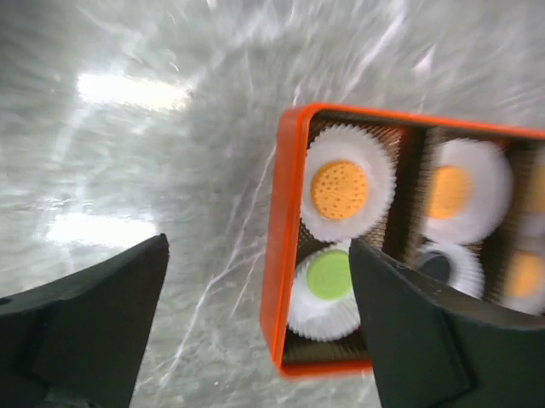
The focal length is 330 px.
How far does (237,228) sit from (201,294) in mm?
64

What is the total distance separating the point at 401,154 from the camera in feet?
0.874

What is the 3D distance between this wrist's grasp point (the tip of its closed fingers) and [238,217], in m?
0.122

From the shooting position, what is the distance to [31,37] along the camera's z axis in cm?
21.1

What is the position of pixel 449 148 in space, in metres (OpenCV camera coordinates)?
(0.158, -0.051, 0.294)

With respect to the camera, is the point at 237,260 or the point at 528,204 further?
the point at 528,204

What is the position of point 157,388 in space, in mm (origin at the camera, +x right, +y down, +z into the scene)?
(-100, 160, 289)

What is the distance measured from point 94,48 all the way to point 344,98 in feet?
0.601

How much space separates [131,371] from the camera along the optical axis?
113 millimetres

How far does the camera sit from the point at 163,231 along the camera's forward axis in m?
0.258

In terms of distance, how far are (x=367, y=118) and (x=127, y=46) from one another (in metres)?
0.170

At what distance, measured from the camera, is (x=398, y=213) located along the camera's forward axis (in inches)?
10.78

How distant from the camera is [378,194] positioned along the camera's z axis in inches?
10.61

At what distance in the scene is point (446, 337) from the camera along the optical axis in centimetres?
6.5

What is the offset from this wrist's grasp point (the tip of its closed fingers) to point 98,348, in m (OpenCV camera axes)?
(-0.042, 0.022, -0.057)

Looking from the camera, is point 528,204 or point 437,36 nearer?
point 437,36

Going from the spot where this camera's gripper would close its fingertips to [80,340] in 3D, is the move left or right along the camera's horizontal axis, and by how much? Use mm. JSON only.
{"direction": "left", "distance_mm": 42}

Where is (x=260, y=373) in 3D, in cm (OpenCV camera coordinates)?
(-1.0, 15.6, 30.9)

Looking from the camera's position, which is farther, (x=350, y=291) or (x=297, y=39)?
(x=350, y=291)

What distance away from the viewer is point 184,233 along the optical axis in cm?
26.2

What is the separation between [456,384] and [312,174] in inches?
7.98

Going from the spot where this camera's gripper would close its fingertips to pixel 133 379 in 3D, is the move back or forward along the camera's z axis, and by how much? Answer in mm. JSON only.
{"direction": "back", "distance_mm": 35}

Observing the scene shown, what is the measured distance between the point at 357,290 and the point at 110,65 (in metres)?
0.213

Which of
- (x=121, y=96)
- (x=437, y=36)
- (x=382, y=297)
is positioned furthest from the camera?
(x=437, y=36)

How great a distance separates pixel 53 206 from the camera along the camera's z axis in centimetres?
23.6

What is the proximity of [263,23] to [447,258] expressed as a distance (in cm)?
26.5

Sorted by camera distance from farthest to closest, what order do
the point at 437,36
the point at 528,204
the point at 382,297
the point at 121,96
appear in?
the point at 528,204, the point at 437,36, the point at 121,96, the point at 382,297
